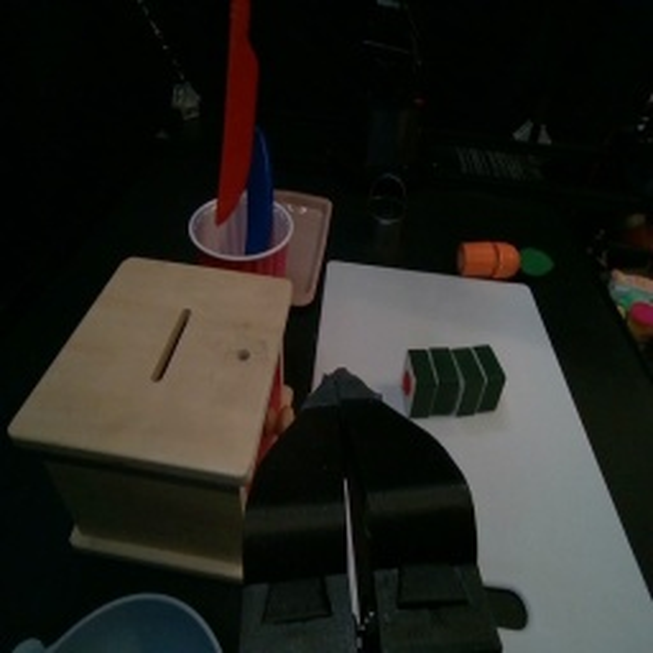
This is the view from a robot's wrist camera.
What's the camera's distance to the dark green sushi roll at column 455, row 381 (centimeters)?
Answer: Around 37 centimeters.
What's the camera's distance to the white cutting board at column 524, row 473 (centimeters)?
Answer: Around 37 centimeters.
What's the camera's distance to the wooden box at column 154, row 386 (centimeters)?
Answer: Around 26 centimeters.
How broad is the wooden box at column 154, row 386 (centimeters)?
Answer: 15 centimeters
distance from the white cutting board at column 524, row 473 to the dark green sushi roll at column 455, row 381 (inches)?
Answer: Close to 4 inches.
